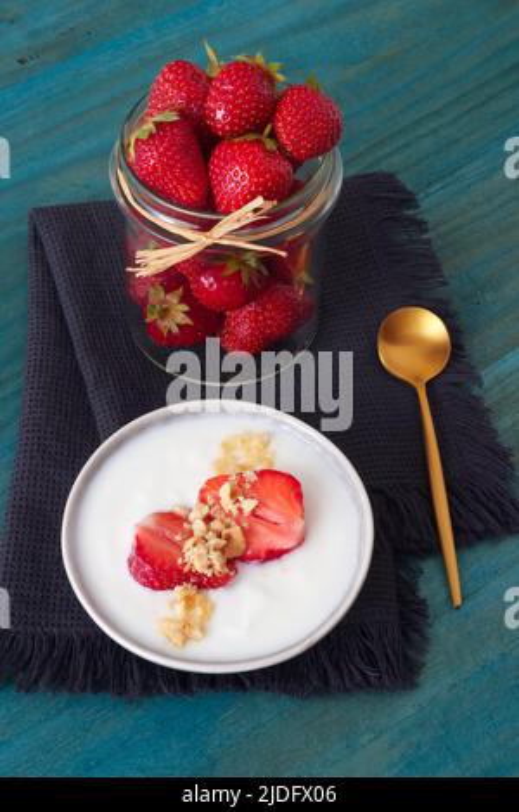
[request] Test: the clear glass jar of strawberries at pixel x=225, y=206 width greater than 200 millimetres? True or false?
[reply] False.
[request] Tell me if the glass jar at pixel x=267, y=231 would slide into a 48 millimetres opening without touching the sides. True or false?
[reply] False.
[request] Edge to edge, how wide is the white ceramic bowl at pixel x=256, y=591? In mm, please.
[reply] 125
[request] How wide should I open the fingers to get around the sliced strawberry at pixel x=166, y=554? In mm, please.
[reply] 29
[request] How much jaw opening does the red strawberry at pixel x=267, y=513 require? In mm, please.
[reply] 39
